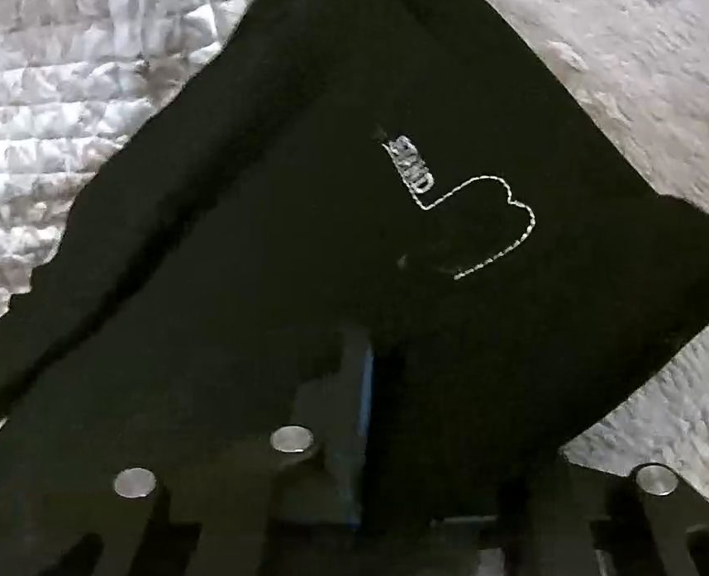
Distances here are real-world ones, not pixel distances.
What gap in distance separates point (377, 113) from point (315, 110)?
0.04m

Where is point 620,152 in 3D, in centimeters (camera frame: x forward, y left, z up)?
(11.4, -6.8, 3.3)

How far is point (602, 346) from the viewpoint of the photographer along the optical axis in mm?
92

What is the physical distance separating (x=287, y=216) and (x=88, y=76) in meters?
0.32

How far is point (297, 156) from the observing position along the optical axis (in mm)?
198

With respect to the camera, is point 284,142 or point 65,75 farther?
point 65,75

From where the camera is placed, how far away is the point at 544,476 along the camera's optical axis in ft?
0.26

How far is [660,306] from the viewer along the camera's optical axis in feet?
0.28

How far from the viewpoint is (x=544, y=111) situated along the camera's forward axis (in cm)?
13.1

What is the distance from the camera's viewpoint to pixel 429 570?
101mm

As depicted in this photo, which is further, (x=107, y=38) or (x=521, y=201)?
(x=107, y=38)

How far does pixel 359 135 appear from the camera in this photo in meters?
0.17

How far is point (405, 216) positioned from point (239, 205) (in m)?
0.10

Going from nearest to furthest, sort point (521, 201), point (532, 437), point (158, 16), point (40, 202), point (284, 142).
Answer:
point (532, 437) → point (521, 201) → point (284, 142) → point (158, 16) → point (40, 202)

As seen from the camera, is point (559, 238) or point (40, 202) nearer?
point (559, 238)

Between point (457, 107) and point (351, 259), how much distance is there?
0.06 meters

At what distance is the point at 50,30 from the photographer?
1.117 ft

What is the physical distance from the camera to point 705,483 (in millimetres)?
76

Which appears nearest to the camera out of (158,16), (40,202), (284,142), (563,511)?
(563,511)

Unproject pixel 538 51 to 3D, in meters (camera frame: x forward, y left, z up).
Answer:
(0.145, -0.060, 0.076)

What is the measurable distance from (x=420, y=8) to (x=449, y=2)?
13 mm

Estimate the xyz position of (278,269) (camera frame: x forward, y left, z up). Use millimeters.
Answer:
(180, 27, 6)

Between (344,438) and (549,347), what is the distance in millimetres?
45
